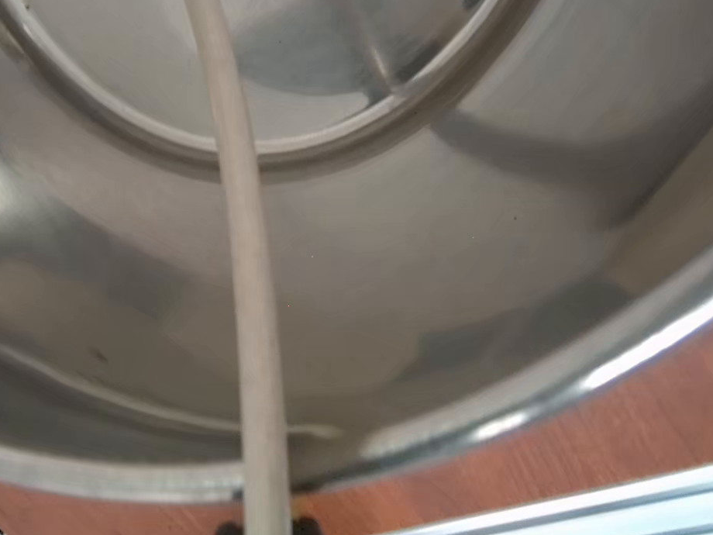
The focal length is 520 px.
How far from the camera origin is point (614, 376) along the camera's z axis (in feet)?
0.268

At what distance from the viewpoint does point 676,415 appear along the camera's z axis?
0.972 ft

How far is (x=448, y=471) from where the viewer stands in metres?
0.332

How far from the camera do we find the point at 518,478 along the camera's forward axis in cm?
32.9

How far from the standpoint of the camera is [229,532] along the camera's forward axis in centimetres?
8.9

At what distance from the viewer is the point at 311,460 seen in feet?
0.313
